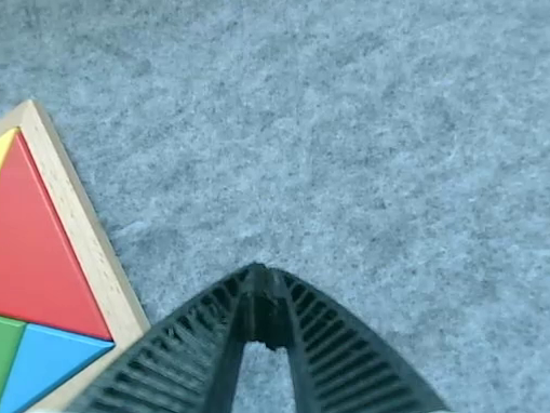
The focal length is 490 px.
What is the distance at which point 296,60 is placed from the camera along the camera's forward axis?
18.7cm

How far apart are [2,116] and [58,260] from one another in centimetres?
8.4

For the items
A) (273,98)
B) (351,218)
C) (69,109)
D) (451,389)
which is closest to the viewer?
(451,389)

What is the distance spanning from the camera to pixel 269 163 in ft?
0.578

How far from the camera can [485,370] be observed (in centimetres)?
13.8

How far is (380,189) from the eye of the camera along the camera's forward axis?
0.533ft

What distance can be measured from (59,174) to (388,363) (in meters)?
0.147

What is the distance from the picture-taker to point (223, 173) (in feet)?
0.590

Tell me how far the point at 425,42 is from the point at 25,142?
6.26 inches

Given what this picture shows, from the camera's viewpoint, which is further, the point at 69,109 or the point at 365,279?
the point at 69,109

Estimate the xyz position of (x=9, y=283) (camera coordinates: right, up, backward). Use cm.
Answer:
(-9.3, -2.7, -17.8)

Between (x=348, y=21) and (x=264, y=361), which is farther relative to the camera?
(x=348, y=21)

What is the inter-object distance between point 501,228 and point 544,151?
29mm

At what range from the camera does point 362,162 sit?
0.548ft

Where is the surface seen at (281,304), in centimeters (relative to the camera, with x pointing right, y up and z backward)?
(0.2, -2.3, -11.4)

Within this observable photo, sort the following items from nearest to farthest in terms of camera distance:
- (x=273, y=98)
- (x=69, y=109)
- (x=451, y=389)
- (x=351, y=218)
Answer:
1. (x=451, y=389)
2. (x=351, y=218)
3. (x=273, y=98)
4. (x=69, y=109)

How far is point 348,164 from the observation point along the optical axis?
0.168 metres

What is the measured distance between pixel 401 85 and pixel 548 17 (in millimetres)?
55

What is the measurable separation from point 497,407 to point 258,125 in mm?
119

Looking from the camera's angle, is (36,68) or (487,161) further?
(36,68)

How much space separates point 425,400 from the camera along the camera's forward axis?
84 mm

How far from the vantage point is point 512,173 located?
152 millimetres

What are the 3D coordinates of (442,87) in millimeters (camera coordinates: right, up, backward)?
(59, 42, -167)
